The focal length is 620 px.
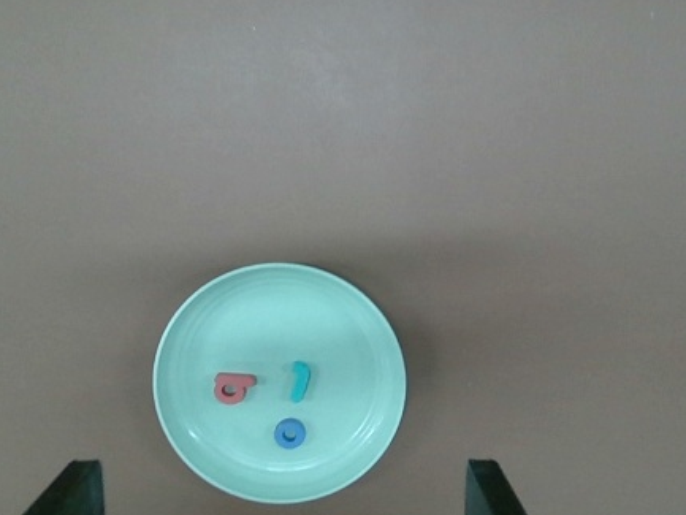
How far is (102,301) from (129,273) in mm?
33

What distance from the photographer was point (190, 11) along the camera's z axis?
0.45 meters

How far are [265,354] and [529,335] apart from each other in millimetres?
215

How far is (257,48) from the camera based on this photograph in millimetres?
460

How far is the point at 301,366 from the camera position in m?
0.49

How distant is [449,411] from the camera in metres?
0.51

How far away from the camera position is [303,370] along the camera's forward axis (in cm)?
49.4

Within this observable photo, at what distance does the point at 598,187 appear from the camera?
1.590 ft

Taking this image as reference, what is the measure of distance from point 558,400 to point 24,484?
45.5 centimetres

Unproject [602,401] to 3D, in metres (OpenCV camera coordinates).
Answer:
(0.214, 0.119, 0.515)

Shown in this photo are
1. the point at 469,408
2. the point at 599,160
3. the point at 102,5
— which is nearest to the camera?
the point at 102,5

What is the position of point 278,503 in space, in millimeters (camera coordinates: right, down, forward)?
(-53, 197, 495)

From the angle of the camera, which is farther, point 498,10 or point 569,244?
point 569,244

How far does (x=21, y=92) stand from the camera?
0.46m

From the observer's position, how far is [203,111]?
467 mm

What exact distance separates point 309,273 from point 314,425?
0.13m

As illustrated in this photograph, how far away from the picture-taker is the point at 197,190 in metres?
0.48

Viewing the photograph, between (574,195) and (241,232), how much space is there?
0.26 meters

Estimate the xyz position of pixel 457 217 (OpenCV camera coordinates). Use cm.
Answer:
(8.9, -3.2, 48.6)

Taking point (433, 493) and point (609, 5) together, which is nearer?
point (609, 5)

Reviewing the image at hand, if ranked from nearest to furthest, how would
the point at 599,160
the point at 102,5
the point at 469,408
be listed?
the point at 102,5, the point at 599,160, the point at 469,408

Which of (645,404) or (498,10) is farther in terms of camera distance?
(645,404)

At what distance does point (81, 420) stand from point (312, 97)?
0.33 meters
